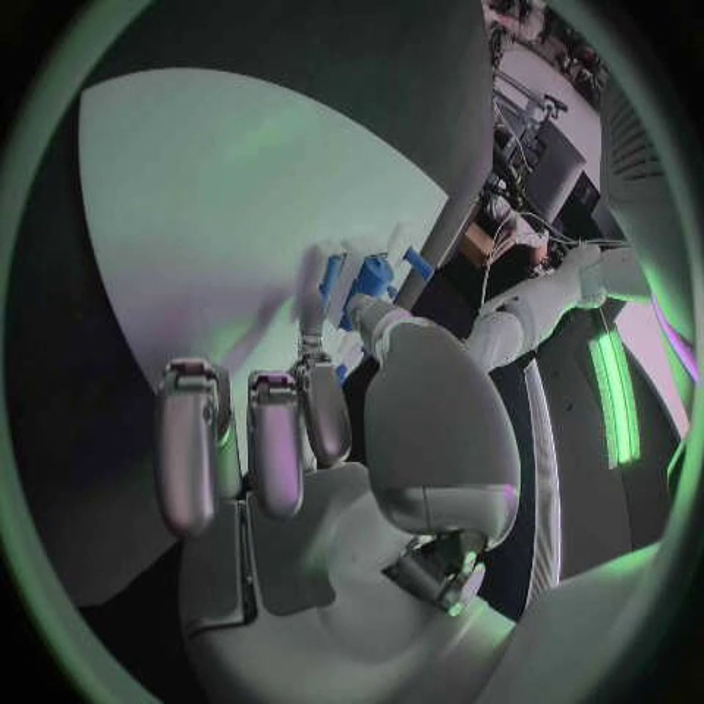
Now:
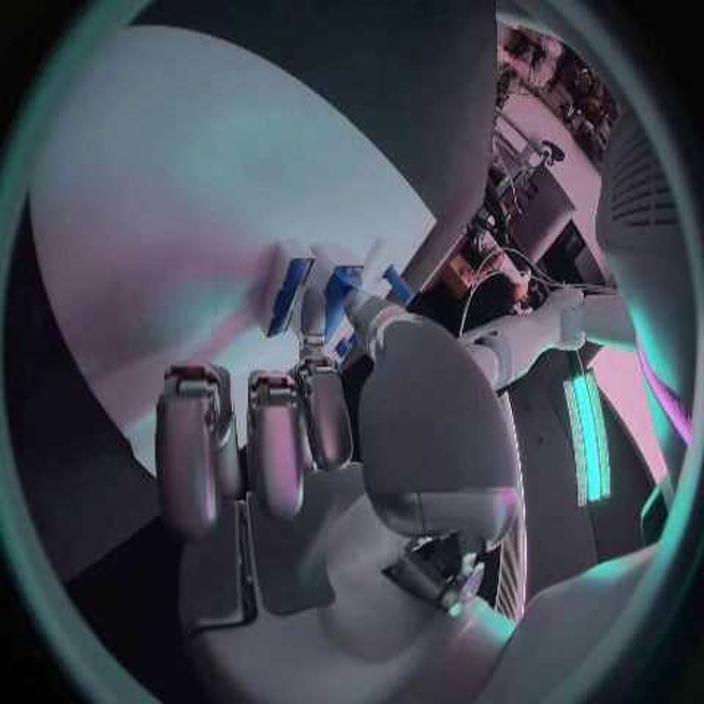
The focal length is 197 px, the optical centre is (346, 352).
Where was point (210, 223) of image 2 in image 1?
[260, 236]
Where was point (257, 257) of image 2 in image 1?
[298, 259]
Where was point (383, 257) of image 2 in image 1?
[403, 240]
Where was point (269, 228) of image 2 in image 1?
[307, 233]
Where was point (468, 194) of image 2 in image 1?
[476, 164]
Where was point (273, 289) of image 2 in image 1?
[313, 286]
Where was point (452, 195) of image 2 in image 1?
[460, 170]
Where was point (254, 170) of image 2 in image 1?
[293, 187]
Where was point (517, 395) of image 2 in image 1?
[544, 360]
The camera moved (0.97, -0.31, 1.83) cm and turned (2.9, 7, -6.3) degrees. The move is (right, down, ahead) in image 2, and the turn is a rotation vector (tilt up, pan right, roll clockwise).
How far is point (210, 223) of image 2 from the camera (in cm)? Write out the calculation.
In image 1: (260, 236)
Lens distortion: too large to triangulate
Depth by eye ≈ 6.5 cm
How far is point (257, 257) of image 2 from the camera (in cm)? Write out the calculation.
In image 1: (298, 259)
Lens distortion: too large to triangulate
Depth by eye ≈ 9.8 cm
